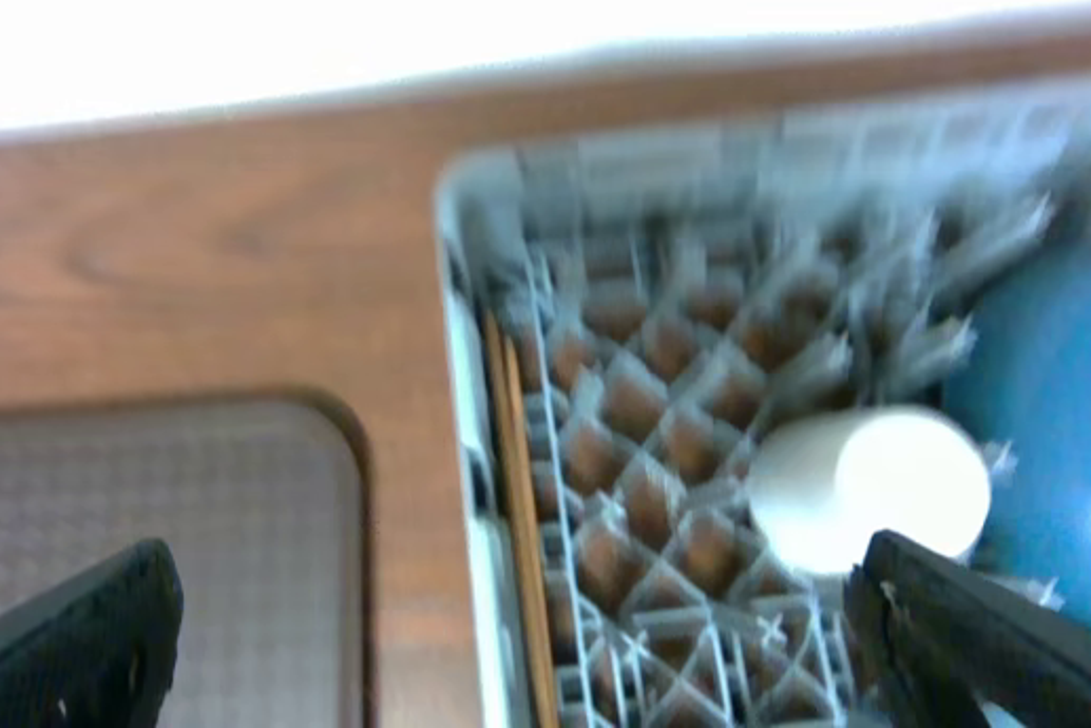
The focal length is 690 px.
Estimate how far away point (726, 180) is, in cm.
35.4
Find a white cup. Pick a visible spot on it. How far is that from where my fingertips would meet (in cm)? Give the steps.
Where the fingertips would meet: pixel (502, 596), depth: about 9.5 cm
White cup: pixel (864, 471), depth: about 26.2 cm
Ahead = object depth - fingertip depth = 26.2 - 9.5 = 16.7 cm
Right of the fingertips: about 13.8 cm
Down from the fingertips: about 1.4 cm
Total distance = sqrt(ahead^2 + right^2 + down^2) = sqrt(16.7^2 + 13.8^2 + 1.4^2) = 21.7 cm
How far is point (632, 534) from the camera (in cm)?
36.0
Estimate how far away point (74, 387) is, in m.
0.402
